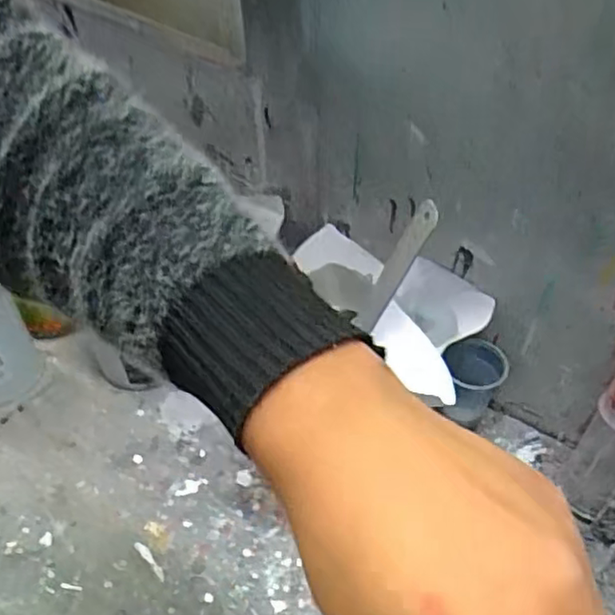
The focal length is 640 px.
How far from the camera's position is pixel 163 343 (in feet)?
0.715

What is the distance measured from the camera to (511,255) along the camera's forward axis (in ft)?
2.124

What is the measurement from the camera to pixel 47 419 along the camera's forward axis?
75.7 centimetres

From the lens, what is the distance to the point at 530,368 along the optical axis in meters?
0.678

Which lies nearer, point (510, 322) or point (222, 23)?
point (222, 23)

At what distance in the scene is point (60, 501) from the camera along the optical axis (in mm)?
667

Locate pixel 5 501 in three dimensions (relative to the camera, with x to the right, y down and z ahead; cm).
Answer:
(-30.1, 20.0, 66.6)

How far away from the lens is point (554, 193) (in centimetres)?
60.2

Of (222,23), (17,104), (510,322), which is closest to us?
(17,104)

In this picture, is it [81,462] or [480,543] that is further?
[81,462]

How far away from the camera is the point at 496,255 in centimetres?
65.6

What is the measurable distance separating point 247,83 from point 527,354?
0.388 meters

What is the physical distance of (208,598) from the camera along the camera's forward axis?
0.582 meters

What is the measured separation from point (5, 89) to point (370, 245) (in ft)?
1.717

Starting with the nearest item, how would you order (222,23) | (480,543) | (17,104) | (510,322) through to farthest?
(480,543) → (17,104) → (222,23) → (510,322)

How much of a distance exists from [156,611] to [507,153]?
53.0cm

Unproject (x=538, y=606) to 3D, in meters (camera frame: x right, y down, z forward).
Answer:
(0.060, 0.077, 0.148)

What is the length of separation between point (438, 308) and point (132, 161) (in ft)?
1.647

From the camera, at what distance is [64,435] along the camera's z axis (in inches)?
28.97

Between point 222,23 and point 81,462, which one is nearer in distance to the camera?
point 222,23

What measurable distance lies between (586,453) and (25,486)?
58.0 centimetres

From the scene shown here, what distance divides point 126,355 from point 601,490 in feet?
1.742

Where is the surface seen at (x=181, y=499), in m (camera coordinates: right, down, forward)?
(-0.130, 0.203, 0.664)
